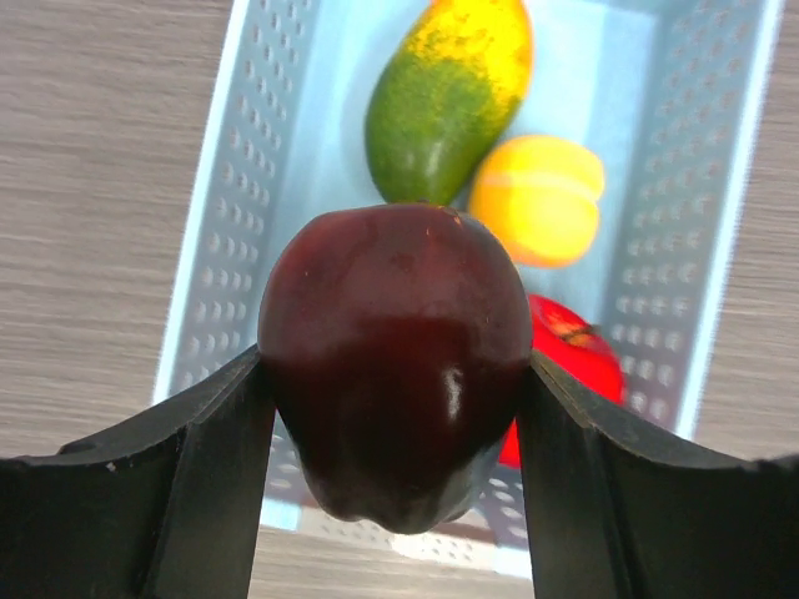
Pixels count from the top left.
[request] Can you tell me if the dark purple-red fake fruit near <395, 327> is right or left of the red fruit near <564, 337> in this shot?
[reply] left
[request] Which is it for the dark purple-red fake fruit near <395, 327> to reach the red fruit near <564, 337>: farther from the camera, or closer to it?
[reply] farther
